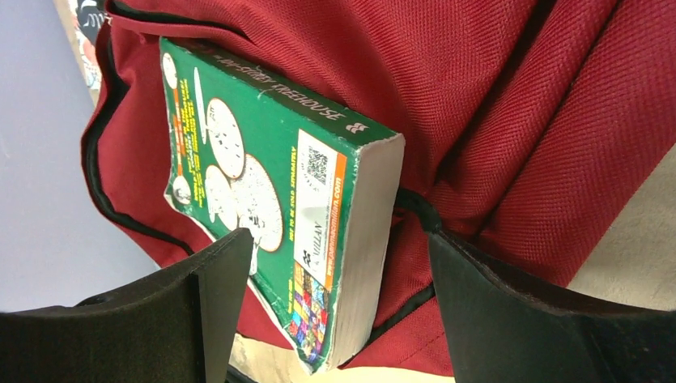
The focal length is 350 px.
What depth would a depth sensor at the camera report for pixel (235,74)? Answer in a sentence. From the lens, pixel (235,74) is about 6.7 in away.
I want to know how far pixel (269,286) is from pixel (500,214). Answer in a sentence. Measured in 3D, the distance from pixel (269,286) to pixel (500,214) is 5.5 in.
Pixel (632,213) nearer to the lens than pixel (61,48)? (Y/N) Y.
